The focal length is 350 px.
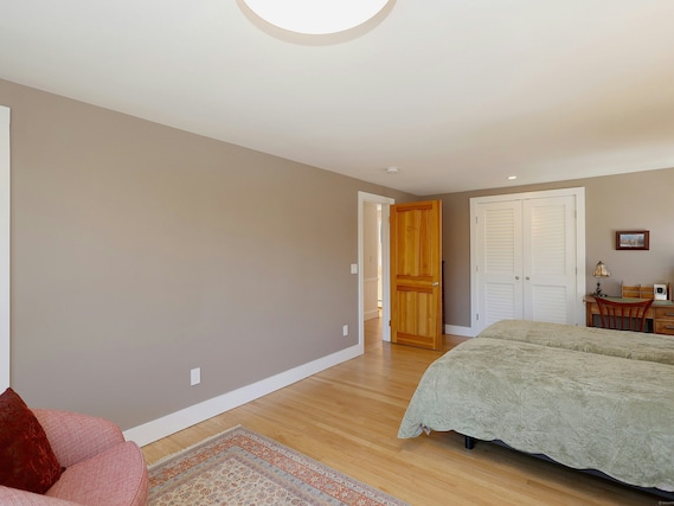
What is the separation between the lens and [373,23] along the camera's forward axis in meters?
1.41

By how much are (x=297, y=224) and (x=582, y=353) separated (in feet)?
8.69

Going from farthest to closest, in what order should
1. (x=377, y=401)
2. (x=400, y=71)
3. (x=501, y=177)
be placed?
(x=501, y=177), (x=377, y=401), (x=400, y=71)

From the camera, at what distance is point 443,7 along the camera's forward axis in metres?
1.39

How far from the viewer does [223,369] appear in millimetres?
2919

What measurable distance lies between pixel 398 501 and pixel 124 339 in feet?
6.51

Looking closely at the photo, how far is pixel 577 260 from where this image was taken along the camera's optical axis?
4717mm

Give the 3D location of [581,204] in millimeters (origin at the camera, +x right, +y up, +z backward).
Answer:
(3186, 637, -4683)

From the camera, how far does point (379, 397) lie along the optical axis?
3267mm

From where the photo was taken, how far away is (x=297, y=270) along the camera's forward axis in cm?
365

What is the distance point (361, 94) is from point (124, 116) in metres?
1.62

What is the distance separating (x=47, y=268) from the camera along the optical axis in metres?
1.97

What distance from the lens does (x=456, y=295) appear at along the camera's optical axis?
18.7 feet

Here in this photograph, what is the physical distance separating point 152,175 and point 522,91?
251cm

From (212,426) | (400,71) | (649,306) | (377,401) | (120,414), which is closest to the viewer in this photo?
(400,71)

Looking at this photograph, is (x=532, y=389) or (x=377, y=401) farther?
(x=377, y=401)

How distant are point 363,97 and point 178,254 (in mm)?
1747

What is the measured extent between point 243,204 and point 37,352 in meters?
1.78

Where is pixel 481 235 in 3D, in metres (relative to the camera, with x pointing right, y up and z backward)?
(2.22, 0.28, -5.45)

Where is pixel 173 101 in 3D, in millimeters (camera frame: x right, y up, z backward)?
(-1045, 966, -2151)

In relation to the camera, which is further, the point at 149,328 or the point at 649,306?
the point at 649,306

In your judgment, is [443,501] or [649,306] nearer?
[443,501]

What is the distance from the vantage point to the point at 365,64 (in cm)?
178
